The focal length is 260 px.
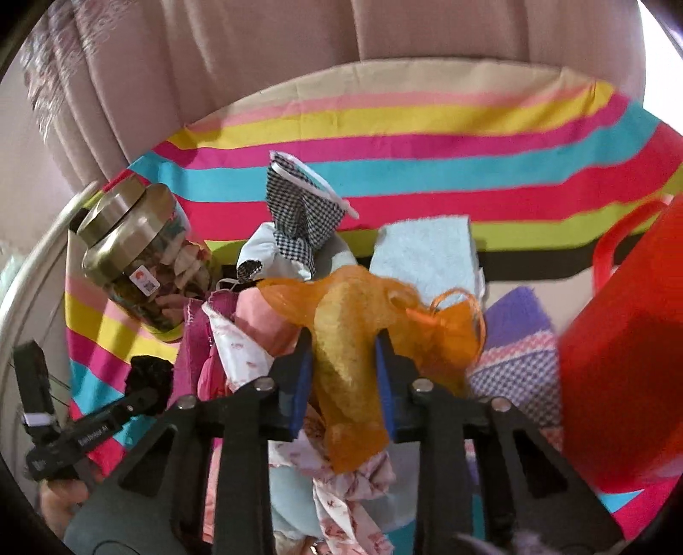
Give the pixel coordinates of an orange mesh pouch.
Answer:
(354, 337)

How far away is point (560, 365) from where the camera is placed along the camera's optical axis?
92mm

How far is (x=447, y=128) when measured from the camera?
33.6 cm

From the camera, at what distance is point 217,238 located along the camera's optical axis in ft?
1.198

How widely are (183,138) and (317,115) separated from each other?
28.5cm

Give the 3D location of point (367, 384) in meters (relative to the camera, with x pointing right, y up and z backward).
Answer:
(0.009, -0.047, -0.100)

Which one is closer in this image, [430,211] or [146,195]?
[146,195]

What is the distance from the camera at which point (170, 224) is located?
22.6cm

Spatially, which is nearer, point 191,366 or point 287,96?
point 191,366

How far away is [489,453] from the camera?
49mm

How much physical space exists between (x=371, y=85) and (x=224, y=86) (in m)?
0.259

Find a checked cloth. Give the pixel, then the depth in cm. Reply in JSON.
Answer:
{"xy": [303, 218], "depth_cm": 22.5}

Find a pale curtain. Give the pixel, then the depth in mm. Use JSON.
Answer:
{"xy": [264, 77], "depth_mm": 346}

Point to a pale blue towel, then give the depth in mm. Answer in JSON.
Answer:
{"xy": [427, 252], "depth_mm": 219}

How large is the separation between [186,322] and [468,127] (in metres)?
0.440

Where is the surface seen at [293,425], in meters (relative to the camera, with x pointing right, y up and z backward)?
(-0.015, -0.044, -0.063)

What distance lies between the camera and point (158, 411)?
18.0 cm

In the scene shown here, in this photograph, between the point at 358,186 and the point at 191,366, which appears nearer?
the point at 191,366

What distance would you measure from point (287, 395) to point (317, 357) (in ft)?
0.109

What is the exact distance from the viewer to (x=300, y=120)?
0.379 meters

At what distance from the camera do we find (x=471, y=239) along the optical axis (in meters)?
0.212
